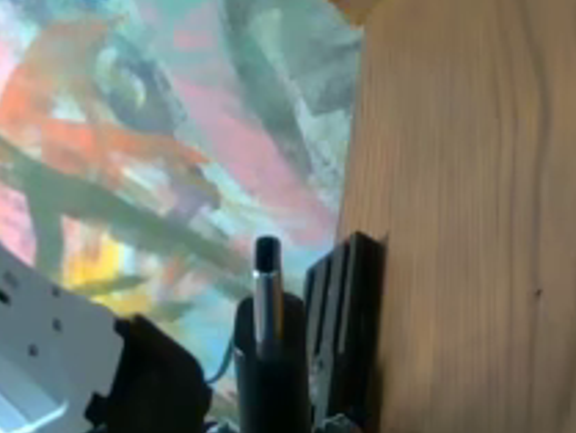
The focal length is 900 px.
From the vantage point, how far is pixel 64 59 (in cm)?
107.5

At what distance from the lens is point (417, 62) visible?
0.760 meters

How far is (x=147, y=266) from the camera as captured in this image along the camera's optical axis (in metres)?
1.303

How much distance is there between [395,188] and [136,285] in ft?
2.421

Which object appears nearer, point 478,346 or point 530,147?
point 478,346

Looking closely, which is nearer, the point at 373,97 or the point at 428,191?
the point at 428,191

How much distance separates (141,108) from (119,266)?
0.965 ft

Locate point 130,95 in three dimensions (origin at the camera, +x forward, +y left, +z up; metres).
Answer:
(1.099, 0.195, 0.151)

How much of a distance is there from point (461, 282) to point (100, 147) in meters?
0.735

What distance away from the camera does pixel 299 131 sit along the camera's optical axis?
109.4 cm

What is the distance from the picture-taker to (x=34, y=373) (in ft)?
1.308

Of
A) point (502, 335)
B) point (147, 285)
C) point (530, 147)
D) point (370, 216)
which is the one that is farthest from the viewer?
point (147, 285)

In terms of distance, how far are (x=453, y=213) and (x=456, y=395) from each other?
0.139m

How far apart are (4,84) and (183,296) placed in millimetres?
413

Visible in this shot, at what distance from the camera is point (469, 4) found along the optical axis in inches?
28.62

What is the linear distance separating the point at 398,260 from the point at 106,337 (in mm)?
240

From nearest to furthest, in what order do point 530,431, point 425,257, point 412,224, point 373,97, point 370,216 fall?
point 530,431
point 425,257
point 412,224
point 370,216
point 373,97

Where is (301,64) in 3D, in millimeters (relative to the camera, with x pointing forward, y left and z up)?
(1034, -16, 177)

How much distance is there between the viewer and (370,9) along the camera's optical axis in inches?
37.53

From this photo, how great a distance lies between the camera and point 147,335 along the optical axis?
456 millimetres

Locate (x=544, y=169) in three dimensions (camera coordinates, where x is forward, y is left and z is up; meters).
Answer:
(0.514, -0.145, 0.027)

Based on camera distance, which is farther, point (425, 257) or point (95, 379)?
point (425, 257)

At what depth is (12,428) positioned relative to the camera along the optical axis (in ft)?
1.336
